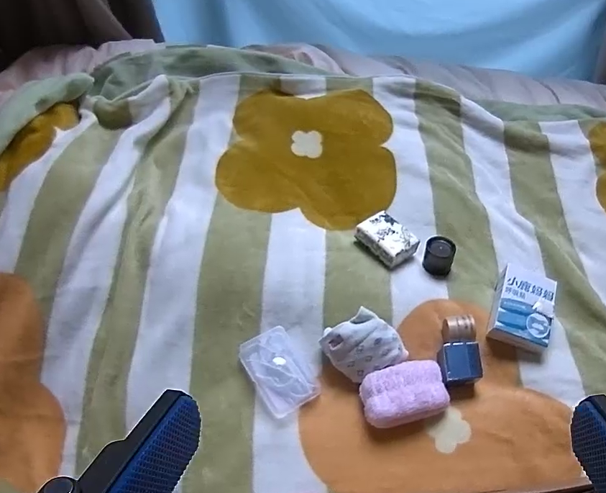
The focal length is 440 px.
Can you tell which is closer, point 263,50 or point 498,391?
point 498,391

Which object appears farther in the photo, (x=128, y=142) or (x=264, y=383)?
(x=128, y=142)

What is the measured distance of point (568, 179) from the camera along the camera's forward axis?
58.0 cm

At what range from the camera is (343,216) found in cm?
55.4

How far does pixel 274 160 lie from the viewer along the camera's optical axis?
0.598 metres

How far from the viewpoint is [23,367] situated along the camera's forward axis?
0.413 m

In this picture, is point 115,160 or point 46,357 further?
point 115,160

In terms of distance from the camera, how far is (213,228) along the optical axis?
20.22 inches

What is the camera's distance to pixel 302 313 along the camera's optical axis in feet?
1.534

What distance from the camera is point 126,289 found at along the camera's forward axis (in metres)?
0.471

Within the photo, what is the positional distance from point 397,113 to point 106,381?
53.7 centimetres

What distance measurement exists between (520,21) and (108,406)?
1072mm

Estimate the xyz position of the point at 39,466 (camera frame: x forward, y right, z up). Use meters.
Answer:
(0.375, -0.298, -0.222)

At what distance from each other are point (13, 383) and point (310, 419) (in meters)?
0.337

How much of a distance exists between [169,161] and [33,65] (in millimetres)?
443

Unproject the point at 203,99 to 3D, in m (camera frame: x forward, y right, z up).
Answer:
(0.692, -0.170, 0.238)

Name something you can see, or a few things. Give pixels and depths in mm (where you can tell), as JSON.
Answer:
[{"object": "pink towel roll", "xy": [403, 401], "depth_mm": 376}, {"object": "clear plastic case", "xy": [277, 371]}, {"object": "black jar", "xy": [439, 255], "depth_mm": 483}, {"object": "blue-white carton", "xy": [524, 314], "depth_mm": 426}, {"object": "patterned packet", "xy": [385, 239], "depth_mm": 499}, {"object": "tan cap", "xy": [458, 327], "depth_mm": 422}]

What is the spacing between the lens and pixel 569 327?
0.441m
